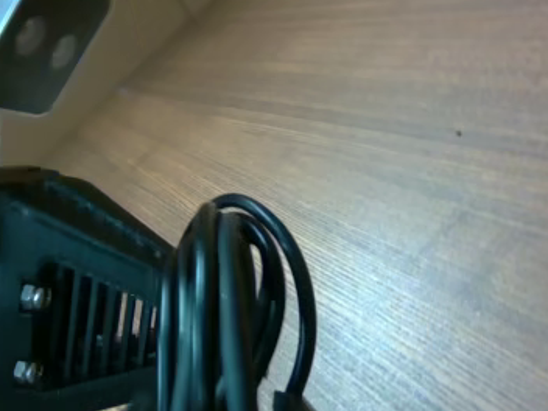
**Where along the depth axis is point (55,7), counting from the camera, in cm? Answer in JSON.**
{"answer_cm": 12.9}

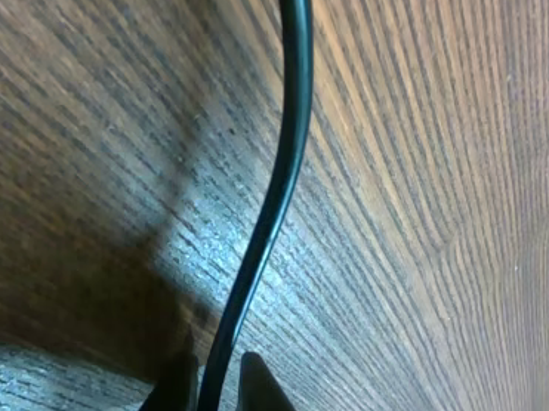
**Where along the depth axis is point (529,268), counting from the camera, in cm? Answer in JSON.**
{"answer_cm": 18.2}

